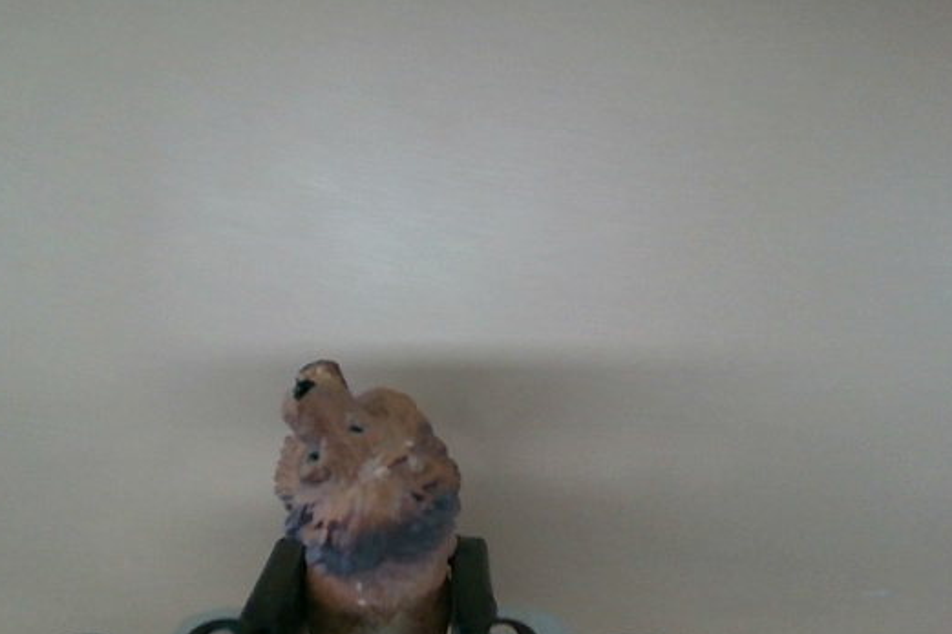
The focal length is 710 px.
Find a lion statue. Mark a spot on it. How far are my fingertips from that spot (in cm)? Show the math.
Where the fingertips would meet: at (377, 580), depth ≈ 16.4 cm
Lion statue: at (364, 486), depth ≈ 12.2 cm
Forward = object depth − fingertip depth = 12.2 − 16.4 = -4.2 cm
Right of the fingertips ≈ 0.0 cm
Down from the fingertips ≈ -3.2 cm
Distance = √(forward² + right² + down²) = √((-4.2)² + 0.0² + (-3.2)²) = 5.3 cm
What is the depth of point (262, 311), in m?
0.29
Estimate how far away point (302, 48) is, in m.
0.28
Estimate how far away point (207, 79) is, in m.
0.28
